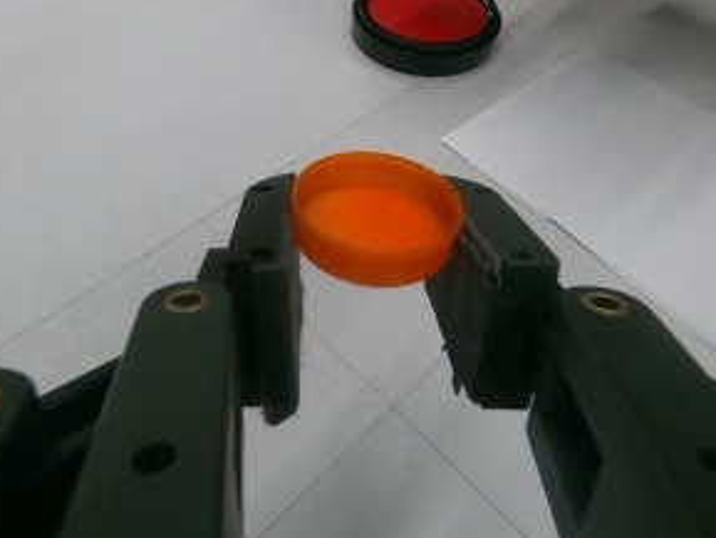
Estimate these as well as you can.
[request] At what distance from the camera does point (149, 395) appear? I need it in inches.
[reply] About 2.3 in from the camera.
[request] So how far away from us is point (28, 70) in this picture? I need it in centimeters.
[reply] Estimated at 22.5 cm.
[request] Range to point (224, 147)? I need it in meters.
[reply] I'd say 0.208 m.
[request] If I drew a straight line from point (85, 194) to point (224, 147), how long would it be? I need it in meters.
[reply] 0.054 m
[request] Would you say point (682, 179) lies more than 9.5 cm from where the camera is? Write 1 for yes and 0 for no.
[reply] 1
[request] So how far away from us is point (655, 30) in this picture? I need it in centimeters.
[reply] Roughly 27.8 cm.
